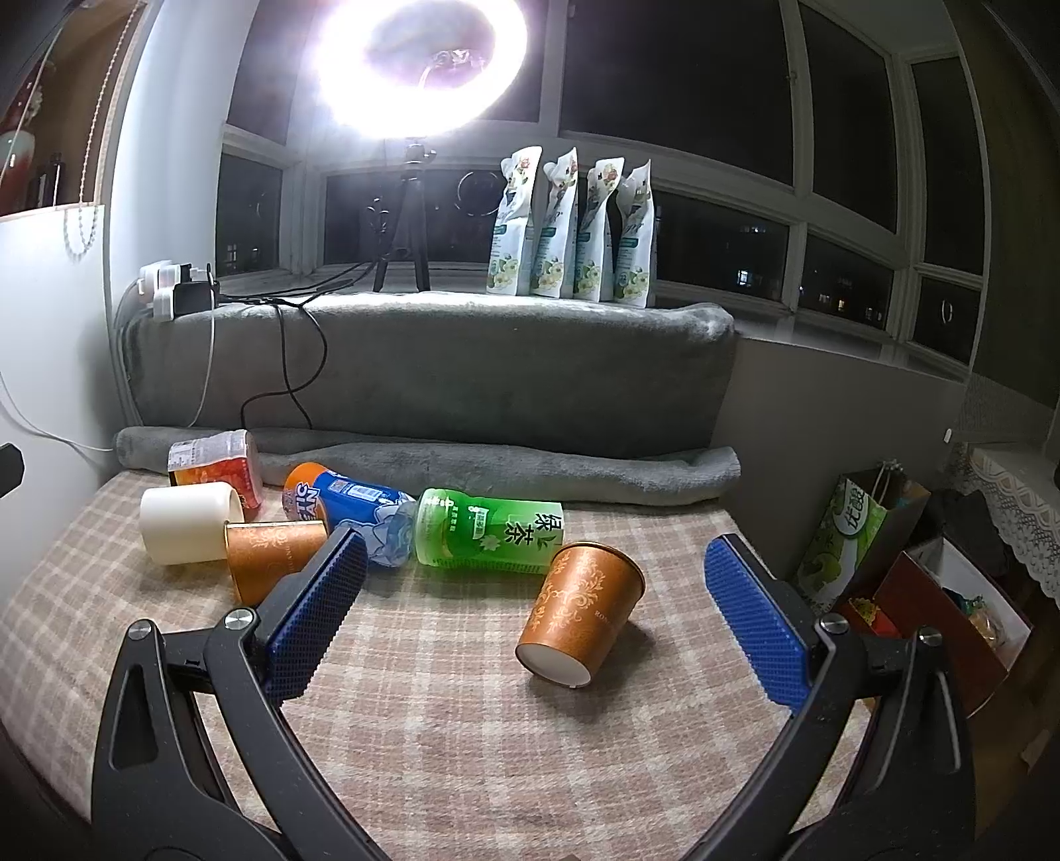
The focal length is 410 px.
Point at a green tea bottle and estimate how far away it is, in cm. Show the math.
Pixel: (490, 534)
Edge pixels: (414, 526), (563, 536)
Size in the image = sqrt((563 - 414)^2 + (536 - 526)^2) = 149 px
Real size: about 11.4 cm
Distance from the camera = focal length * real size / size in the image = 410 * 11.4 / 149 = 31.4 cm
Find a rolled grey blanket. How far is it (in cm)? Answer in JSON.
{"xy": [463, 467], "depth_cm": 40.8}
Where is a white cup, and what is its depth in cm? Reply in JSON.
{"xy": [189, 523], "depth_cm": 24.3}
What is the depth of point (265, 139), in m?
0.664
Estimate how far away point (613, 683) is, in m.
0.224
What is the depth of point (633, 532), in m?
0.382
